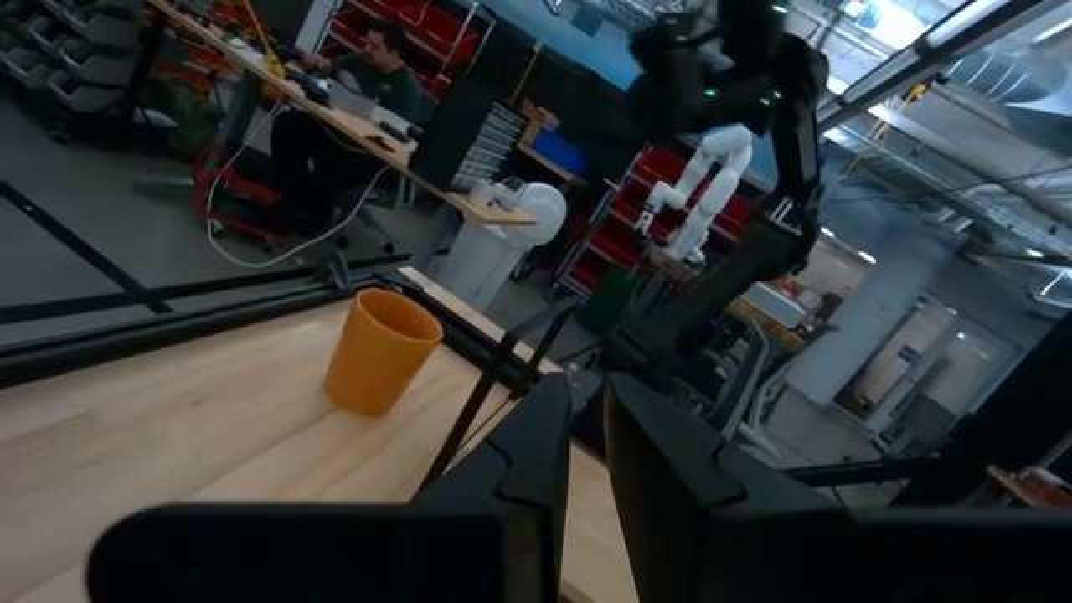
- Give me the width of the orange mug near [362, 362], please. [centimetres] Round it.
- About 8 centimetres across.
